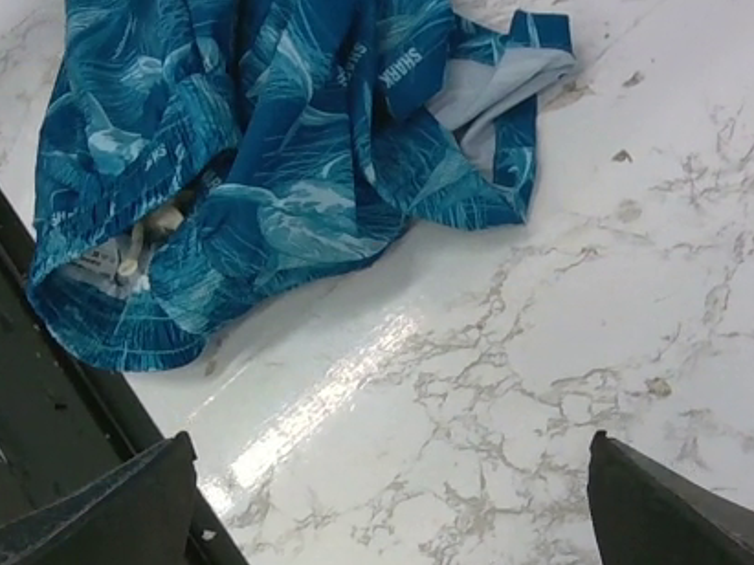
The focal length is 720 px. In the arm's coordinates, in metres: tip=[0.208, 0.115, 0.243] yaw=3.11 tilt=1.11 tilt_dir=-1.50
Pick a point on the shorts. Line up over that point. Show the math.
Shorts: pixel (255, 103)
Spot straight below the gripper: (487, 504)
Gap right in the image: about -0.103 m
Gap up in the image: about 0.199 m
Image right, in the arm's axes = (cos(yaw), sin(yaw)) = (cos(3.11), sin(3.11)) = (-1.000, 0.032)
Image up, in the arm's axes = (-sin(yaw), cos(yaw)) = (-0.032, -1.000)
Move = gap right * image right + gap up * image up = -0.103 * (-1.000, 0.032) + 0.199 * (-0.032, -1.000) = (0.097, -0.202) m
Goal = tip + move = (0.208, 0.115) + (0.097, -0.202) = (0.305, -0.087) m
Distance to move = sqrt(0.097^2 + (-0.202)^2) = 0.224 m
Lined up already (within 0.02 m)? 0.224 >= 0.02, so no
